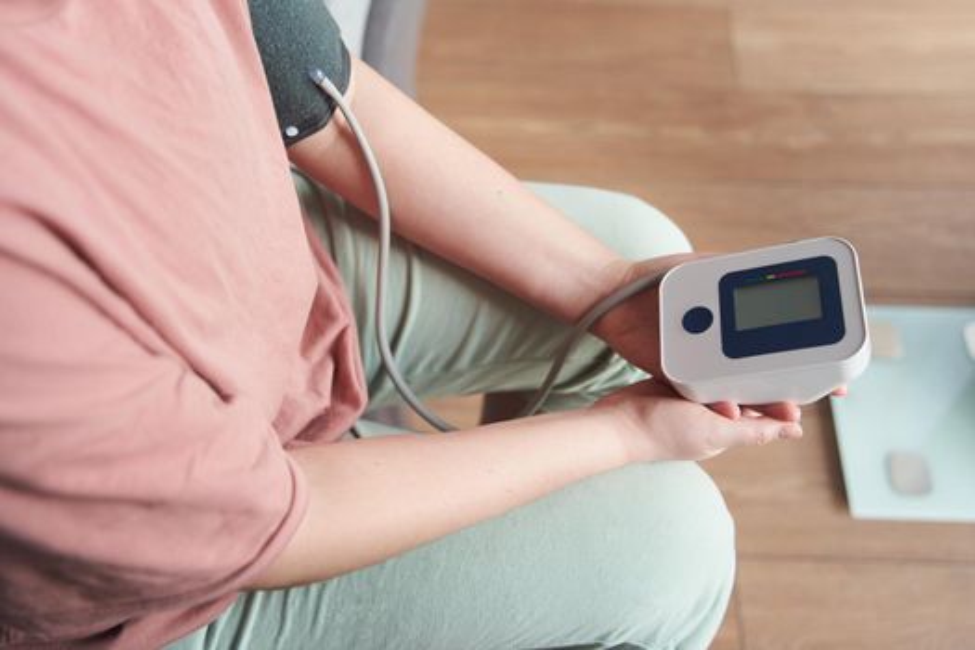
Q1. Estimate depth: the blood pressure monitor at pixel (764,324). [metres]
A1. 0.975 m.

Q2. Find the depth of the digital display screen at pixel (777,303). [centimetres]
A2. 97.6 cm.

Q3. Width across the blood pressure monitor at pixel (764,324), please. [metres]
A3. 0.132 m.

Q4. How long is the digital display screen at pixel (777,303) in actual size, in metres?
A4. 0.056 m.

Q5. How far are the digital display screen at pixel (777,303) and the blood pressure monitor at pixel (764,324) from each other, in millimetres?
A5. 16 mm.

